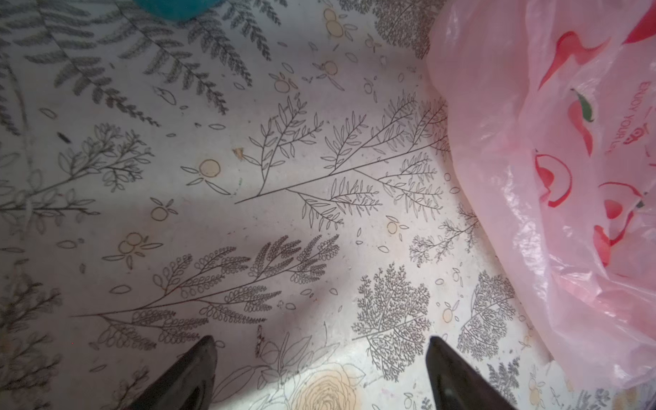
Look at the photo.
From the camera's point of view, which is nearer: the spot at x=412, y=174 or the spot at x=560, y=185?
the spot at x=412, y=174
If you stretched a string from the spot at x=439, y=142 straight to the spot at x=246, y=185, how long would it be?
0.140 meters
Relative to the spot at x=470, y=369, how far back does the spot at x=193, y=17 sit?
0.039 meters
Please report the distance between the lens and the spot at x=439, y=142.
0.177 meters
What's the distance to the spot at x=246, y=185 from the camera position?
0.115 meters
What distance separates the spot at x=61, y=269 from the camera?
0.084 meters
